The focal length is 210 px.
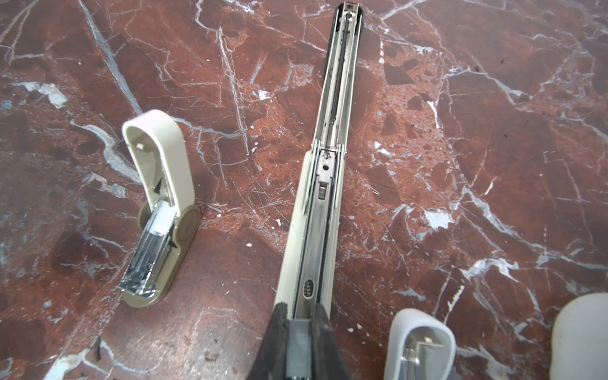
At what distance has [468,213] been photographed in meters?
0.164

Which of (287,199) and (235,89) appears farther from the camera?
(235,89)

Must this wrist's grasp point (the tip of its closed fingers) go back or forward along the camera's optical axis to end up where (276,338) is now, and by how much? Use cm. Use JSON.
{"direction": "back", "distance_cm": 2.3}

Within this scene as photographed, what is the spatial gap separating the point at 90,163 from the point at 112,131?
3.0 centimetres

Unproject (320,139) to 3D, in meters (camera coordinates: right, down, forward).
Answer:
(0.017, -0.034, 0.149)

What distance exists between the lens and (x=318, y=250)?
11.5cm

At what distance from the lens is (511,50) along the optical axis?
8.61 inches

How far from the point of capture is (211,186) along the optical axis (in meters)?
0.165

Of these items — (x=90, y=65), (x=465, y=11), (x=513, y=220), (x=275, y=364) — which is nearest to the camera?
(x=275, y=364)

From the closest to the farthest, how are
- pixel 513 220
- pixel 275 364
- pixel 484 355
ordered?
pixel 275 364
pixel 484 355
pixel 513 220

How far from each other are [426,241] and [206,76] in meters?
0.228

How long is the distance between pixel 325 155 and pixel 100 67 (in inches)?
8.90

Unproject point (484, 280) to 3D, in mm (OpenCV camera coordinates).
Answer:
(132, 58, 150)

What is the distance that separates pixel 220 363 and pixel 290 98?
0.630ft

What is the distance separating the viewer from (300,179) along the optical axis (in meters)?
0.163

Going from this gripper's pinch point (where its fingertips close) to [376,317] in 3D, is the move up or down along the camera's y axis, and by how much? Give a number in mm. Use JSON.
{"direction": "down", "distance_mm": 27}

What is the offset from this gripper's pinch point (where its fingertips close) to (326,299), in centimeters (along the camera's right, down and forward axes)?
(1.7, 0.4, 2.2)

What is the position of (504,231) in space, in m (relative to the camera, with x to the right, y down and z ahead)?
(0.157, 0.028, 0.161)

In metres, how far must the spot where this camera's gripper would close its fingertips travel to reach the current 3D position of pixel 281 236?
0.066

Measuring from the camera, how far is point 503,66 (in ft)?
0.695

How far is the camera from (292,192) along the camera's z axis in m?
0.166

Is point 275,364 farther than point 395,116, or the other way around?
point 395,116

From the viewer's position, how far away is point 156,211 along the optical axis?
13.5cm

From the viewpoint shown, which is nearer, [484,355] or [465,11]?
[484,355]

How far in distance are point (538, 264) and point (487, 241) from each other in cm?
3.6

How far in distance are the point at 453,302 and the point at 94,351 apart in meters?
0.232

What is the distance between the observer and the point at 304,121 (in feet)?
0.611
